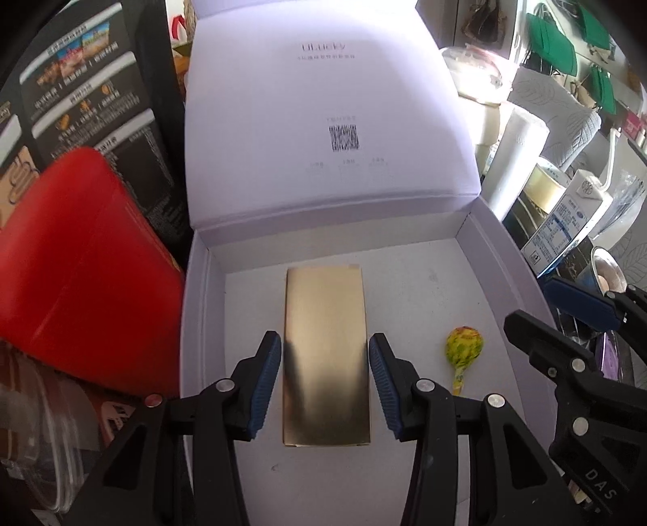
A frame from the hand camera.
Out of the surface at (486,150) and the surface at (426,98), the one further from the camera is the surface at (486,150).
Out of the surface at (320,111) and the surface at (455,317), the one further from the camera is the surface at (455,317).
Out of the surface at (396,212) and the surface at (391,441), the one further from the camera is the surface at (396,212).
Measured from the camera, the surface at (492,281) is 168 mm away.
